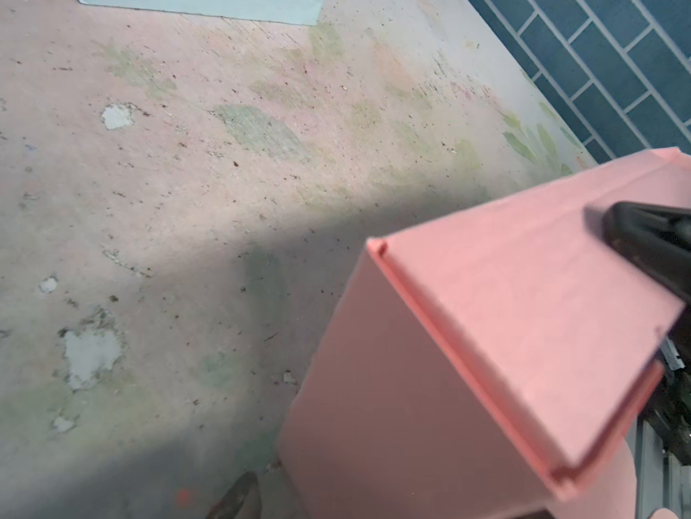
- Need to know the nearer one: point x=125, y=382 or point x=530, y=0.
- point x=125, y=382
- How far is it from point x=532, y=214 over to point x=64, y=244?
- about 14.6 centimetres
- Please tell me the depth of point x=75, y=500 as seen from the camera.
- about 10.2 centimetres
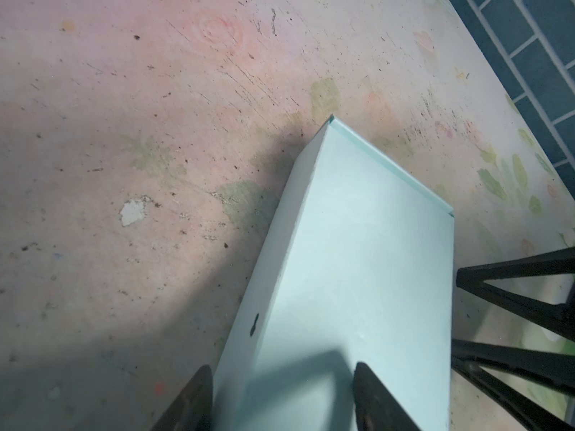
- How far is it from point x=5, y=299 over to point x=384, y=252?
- about 16.5 centimetres
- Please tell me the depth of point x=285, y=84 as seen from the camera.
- about 19.7 centimetres
